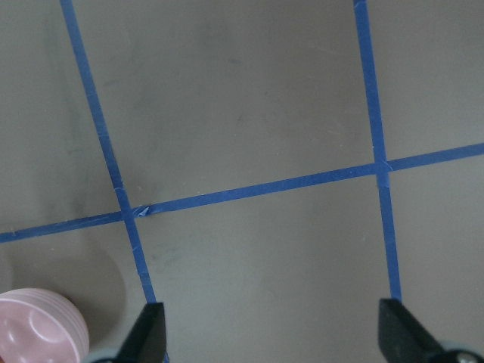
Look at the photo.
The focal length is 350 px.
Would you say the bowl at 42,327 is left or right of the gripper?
Measured against the claw, the bowl at 42,327 lies left.

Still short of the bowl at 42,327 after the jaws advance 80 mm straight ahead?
yes

